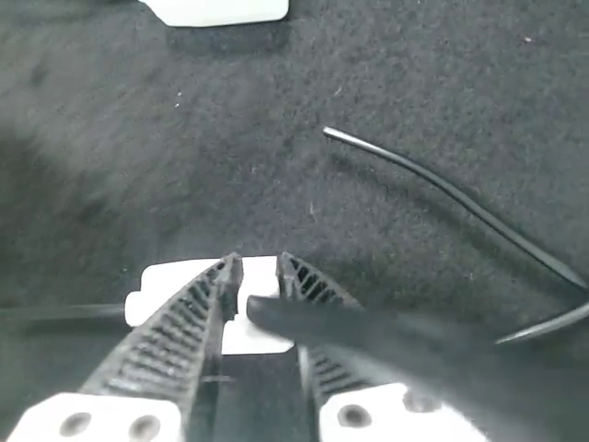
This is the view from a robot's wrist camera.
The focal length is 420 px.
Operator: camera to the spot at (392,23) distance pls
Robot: Looks like 14.7 centimeters.
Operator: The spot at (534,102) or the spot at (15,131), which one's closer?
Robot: Looks like the spot at (534,102).
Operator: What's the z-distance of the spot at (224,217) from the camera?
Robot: About 15.4 centimeters from the camera.
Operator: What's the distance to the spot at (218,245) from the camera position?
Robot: I'd say 15.3 centimeters.
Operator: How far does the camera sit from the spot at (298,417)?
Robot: Roughly 14.3 centimeters from the viewpoint.
